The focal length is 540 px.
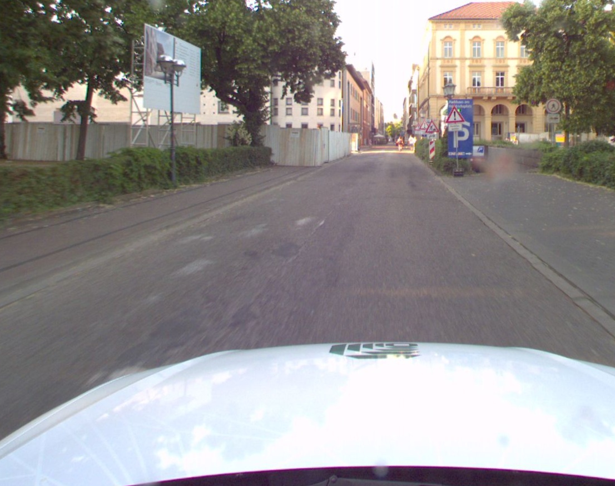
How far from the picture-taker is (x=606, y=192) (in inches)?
546

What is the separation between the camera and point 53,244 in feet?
26.8

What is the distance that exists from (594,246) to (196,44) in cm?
1943

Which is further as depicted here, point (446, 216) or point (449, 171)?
point (449, 171)

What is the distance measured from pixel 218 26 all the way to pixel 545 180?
1437 centimetres

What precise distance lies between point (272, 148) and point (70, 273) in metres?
22.2

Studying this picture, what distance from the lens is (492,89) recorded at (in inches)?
2641

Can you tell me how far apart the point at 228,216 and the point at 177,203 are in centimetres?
180

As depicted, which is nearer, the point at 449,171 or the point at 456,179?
the point at 456,179

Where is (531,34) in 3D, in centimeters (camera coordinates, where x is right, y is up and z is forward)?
(1519, 1378, 3335)

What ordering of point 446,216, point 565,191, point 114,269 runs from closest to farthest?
point 114,269, point 446,216, point 565,191

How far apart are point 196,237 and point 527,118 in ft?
239

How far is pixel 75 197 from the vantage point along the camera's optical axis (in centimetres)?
1166

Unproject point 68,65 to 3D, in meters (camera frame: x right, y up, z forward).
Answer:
(-11.47, 8.50, 26.34)

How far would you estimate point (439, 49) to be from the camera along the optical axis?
6821 centimetres

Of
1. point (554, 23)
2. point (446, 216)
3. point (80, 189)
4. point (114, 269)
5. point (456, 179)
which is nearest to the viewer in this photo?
point (114, 269)

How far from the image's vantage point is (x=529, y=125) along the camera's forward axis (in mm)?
71980

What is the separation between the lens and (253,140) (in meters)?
27.4

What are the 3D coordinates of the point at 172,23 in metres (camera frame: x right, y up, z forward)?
(-5.94, 9.57, 23.32)

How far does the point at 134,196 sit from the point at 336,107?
55137mm

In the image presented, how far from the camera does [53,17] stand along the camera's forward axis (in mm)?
12525

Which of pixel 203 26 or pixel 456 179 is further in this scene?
pixel 203 26

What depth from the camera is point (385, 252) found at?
24.8ft
